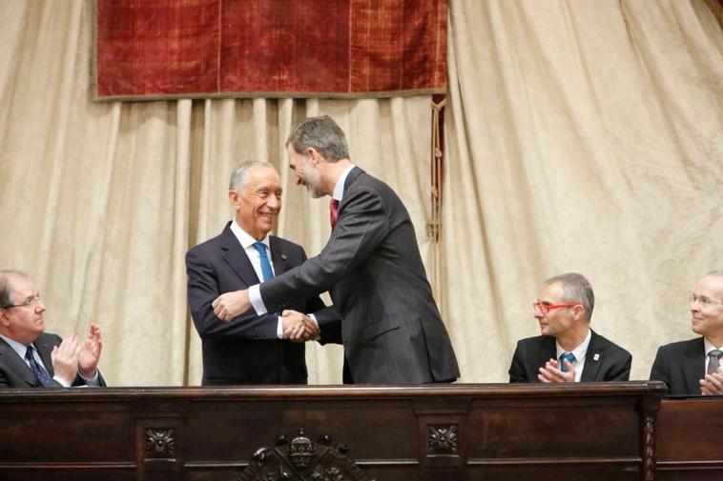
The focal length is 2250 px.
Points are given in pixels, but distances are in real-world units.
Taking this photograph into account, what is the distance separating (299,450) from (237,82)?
4892 millimetres

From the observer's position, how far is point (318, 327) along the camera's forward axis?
28.2ft

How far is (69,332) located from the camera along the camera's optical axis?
1145 centimetres

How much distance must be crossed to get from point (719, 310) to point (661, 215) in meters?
2.26

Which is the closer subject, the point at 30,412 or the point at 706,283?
the point at 30,412

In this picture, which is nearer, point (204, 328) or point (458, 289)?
point (204, 328)

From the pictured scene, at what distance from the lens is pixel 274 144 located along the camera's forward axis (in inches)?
465

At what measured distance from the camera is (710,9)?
450 inches

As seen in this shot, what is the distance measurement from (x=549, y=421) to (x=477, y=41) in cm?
490

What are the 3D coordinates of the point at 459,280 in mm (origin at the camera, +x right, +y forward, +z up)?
(497, 11453, -203)

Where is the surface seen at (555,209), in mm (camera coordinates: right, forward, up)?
(968, 11250, 157)

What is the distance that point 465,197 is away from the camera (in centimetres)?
1155

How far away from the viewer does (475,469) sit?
7.00 m

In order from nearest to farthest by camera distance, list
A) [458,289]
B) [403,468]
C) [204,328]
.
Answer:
[403,468] → [204,328] → [458,289]

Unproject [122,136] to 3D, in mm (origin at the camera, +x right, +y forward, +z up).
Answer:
(-1256, 11852, 546)

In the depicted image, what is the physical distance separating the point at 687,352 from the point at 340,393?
103 inches

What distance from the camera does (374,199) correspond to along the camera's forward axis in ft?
26.5

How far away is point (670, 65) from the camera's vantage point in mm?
11398

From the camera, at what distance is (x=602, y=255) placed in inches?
439

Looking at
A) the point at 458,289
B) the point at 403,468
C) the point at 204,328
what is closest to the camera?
the point at 403,468

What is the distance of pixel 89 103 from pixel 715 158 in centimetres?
328

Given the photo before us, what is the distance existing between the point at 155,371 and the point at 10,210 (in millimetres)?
1162

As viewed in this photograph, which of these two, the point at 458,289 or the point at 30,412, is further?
the point at 458,289
